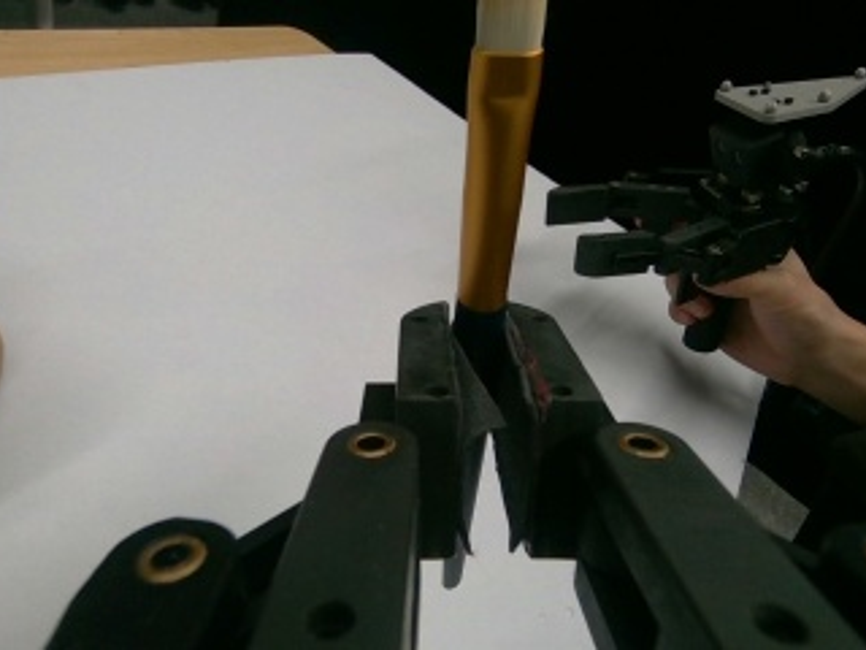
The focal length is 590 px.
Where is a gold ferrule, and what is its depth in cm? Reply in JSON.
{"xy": [504, 74], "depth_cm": 7.5}
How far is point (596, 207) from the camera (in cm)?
37.4
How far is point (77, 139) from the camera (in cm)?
34.7
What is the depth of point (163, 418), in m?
0.241
